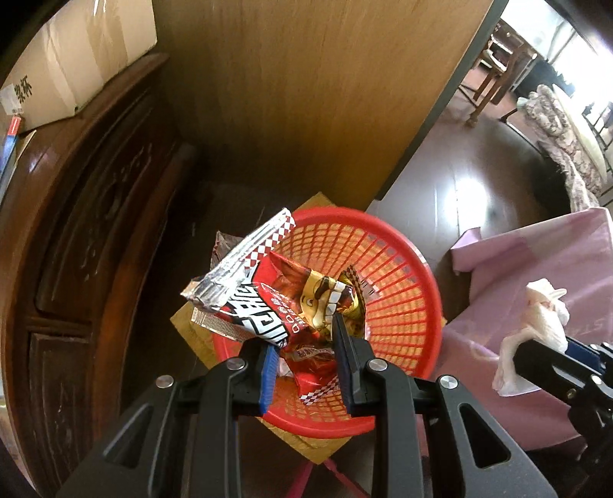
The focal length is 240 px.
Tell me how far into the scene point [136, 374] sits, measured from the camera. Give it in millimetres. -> 430 mm
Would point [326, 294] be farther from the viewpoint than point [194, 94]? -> no
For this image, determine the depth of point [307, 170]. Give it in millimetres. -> 479 mm
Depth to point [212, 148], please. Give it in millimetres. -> 459 mm
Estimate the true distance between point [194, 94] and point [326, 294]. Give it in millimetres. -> 432 mm
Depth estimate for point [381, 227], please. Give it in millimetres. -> 220 mm
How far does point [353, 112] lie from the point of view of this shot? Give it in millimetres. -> 311 mm
